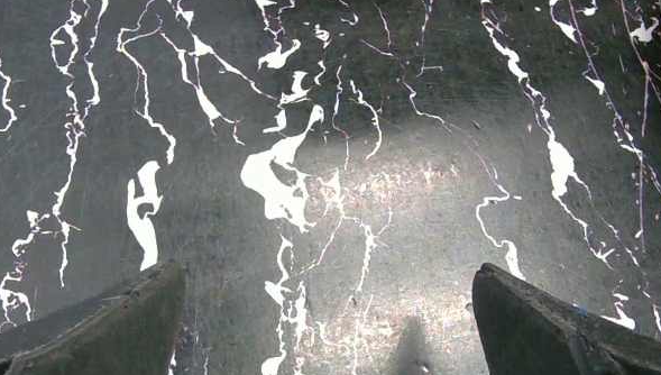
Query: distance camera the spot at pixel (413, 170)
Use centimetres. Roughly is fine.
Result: It's roughly 21 cm from the lens.
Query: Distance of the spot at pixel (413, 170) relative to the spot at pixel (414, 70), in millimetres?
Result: Straight line: 52 mm.
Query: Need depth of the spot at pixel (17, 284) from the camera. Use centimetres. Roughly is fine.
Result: 18 cm, roughly.
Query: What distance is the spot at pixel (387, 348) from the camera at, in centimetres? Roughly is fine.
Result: 18 cm, roughly.
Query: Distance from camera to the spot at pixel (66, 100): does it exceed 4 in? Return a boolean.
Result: true
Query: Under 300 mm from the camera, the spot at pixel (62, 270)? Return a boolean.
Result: true
